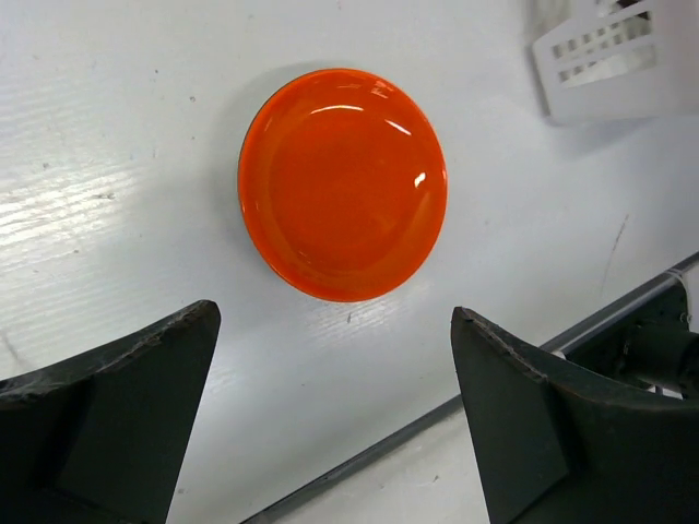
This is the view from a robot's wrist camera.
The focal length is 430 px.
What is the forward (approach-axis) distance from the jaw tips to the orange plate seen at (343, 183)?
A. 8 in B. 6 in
B. 6 in
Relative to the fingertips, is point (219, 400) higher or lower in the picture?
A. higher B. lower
B. lower
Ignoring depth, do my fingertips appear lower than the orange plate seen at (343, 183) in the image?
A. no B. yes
B. yes
